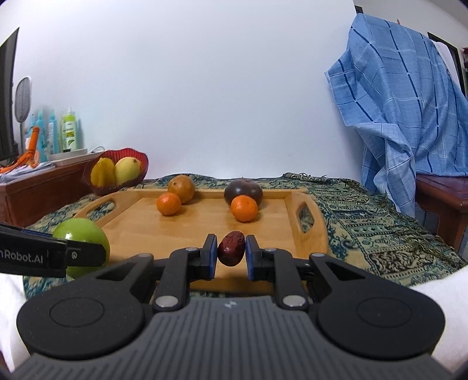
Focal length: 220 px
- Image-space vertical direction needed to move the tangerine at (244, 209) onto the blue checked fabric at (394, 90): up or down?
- up
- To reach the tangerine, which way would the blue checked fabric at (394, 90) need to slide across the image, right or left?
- left
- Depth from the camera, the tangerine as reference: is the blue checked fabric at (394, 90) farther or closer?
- farther
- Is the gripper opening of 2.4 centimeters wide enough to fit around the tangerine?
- no
